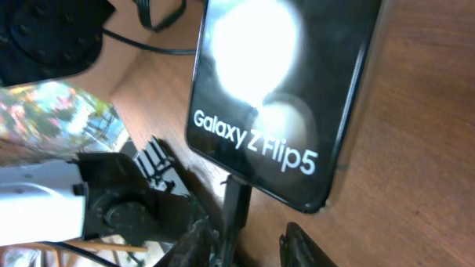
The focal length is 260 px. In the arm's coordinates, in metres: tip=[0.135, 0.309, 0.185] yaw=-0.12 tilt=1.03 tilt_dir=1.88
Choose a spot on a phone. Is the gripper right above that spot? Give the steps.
Phone: at (283, 61)
Spot straight below the gripper: (365, 254)
Gap right in the picture ≈ 0.032 m, ignoring height (the point only appears left of the landing spot because of the viewpoint)
Gap up in the picture ≈ 0.045 m
Picture right, in the arm's axes = (cos(yaw), sin(yaw)) = (cos(-0.12), sin(-0.12)) = (0.993, -0.120)
Picture up, in the arm's axes = (-sin(yaw), cos(yaw)) = (0.120, 0.993)
Move = gap right × picture right + gap up × picture up = 0.032 × (0.993, -0.120) + 0.045 × (0.120, 0.993) = (0.037, 0.041) m
Goal = tip + move = (0.135, 0.309) + (0.037, 0.041) = (0.172, 0.350) m
Distance to move = √(0.037² + 0.041²) = 0.055 m
Lined up (within 0.02 m)? 0.055 ≥ 0.02, so no
